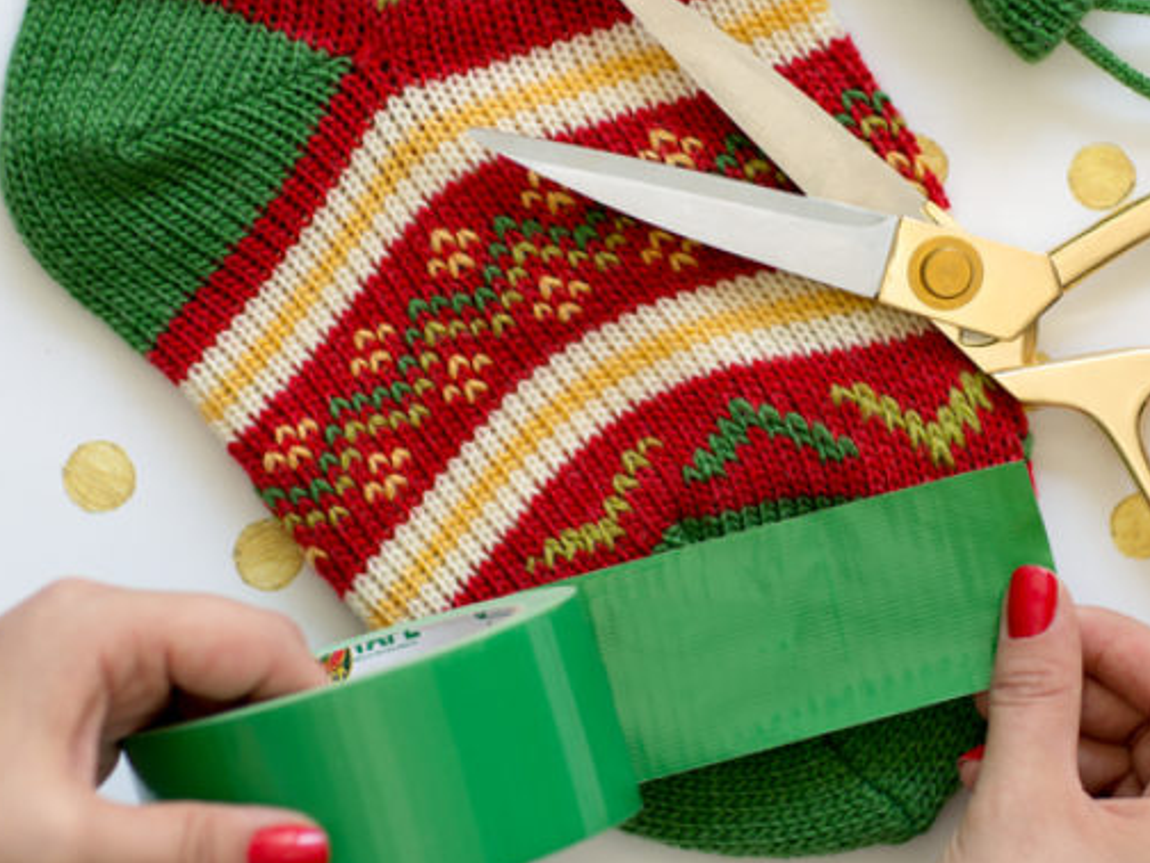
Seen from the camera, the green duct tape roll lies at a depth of 20.6in.
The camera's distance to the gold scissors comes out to 21.8in.
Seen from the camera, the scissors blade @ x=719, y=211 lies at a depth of 21.6in.
